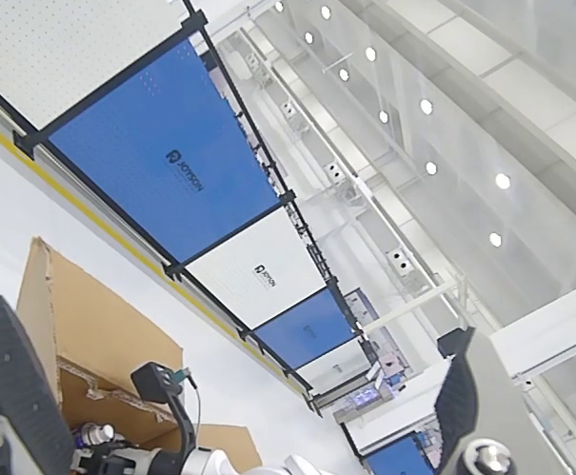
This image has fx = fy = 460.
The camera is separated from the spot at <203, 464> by 0.44 m.
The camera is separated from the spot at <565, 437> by 6.86 m.
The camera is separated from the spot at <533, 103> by 5.89 m.
